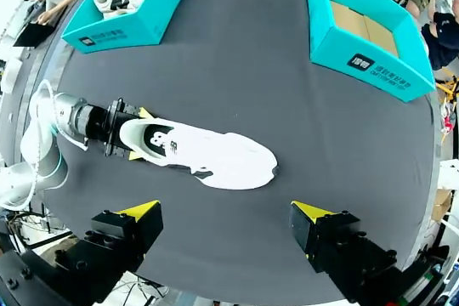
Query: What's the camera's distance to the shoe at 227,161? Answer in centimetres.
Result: 31.0 centimetres
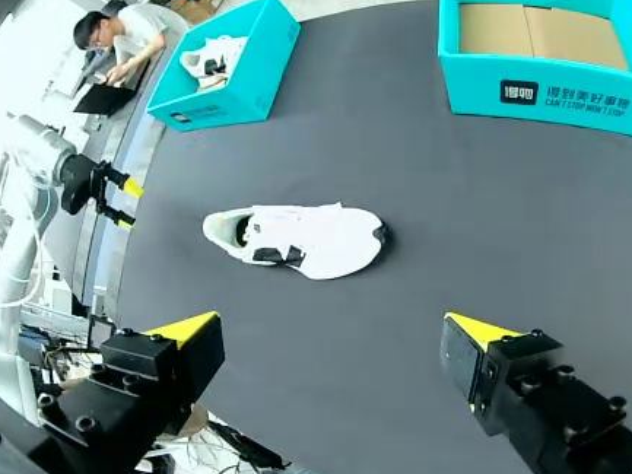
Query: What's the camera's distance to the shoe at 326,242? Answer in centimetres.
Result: 45.7 centimetres
